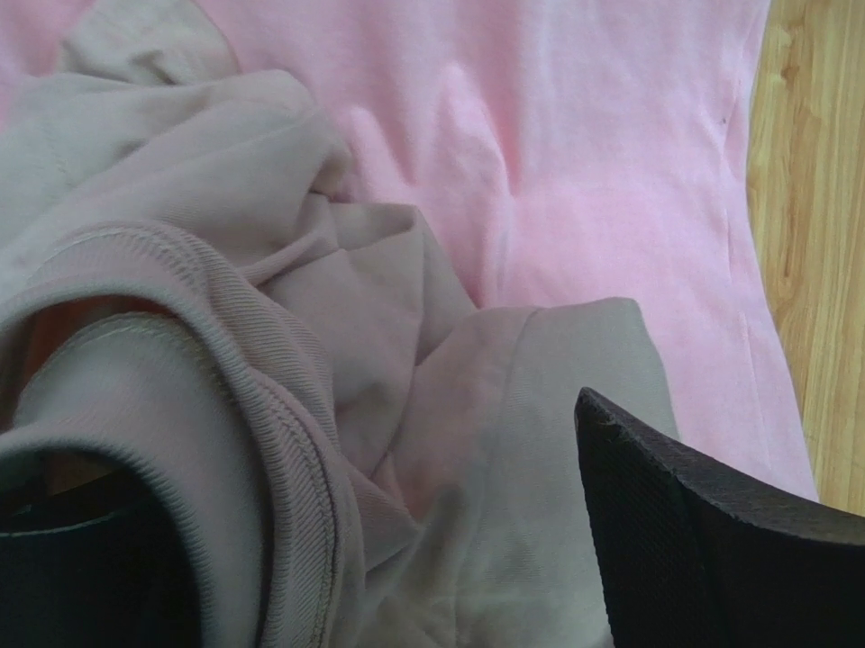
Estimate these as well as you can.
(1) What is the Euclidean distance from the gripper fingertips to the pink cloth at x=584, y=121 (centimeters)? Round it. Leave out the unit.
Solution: 15
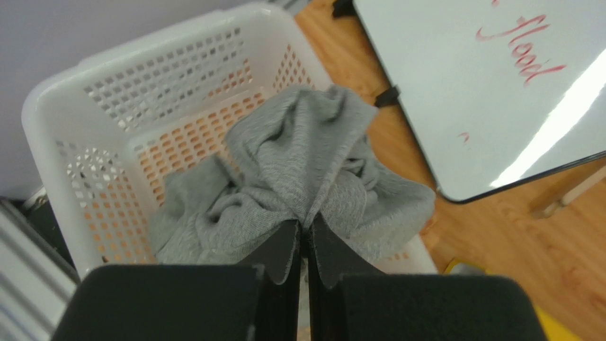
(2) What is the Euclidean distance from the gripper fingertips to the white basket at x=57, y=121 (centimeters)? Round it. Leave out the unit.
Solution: 27
